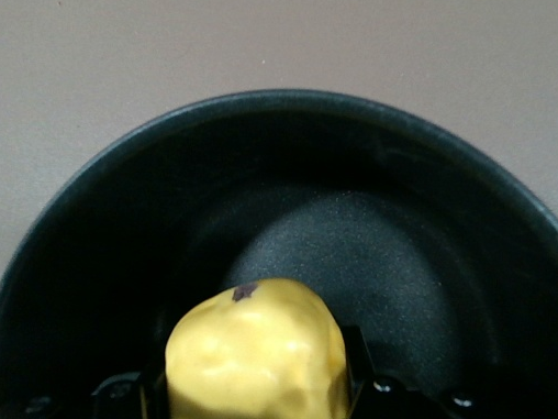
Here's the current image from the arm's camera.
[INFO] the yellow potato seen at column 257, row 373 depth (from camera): 117 millimetres.
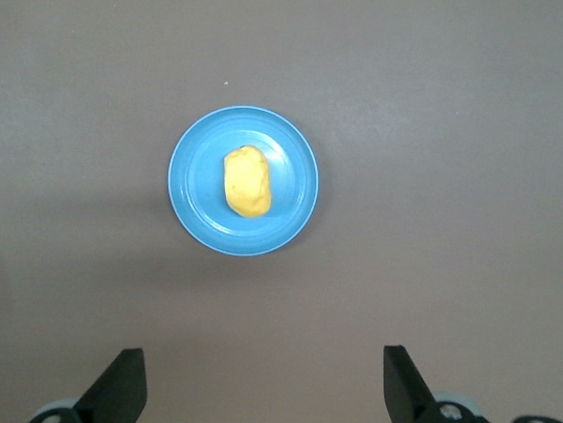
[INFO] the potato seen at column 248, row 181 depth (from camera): 502 millimetres.
